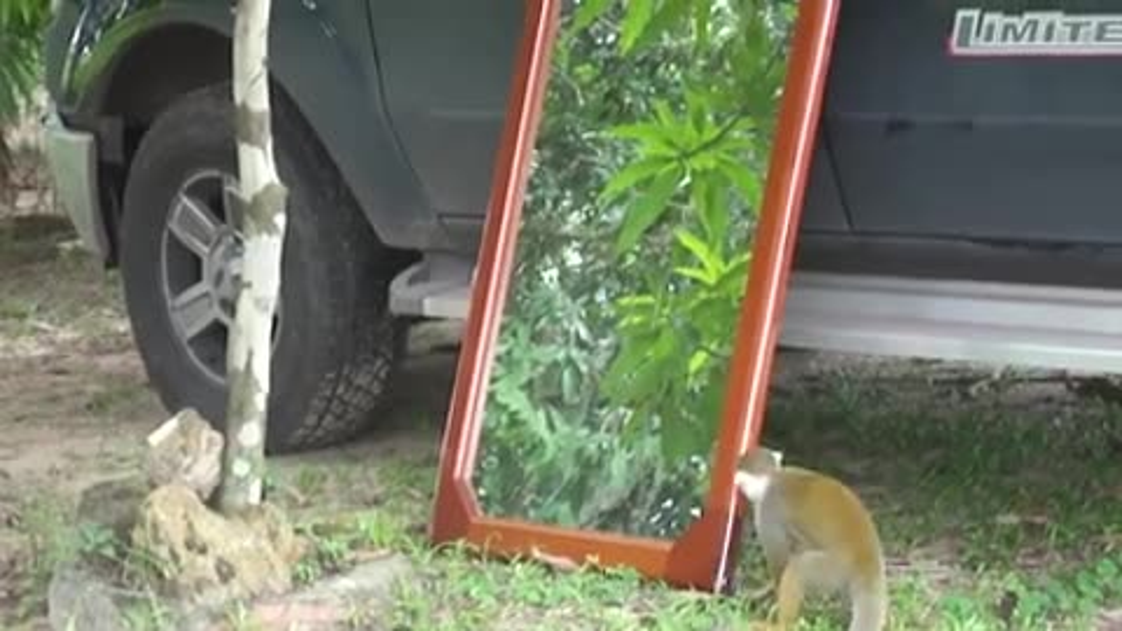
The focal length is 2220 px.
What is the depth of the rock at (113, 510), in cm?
416.4
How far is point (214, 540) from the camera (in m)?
3.949
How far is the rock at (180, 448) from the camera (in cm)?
409.8
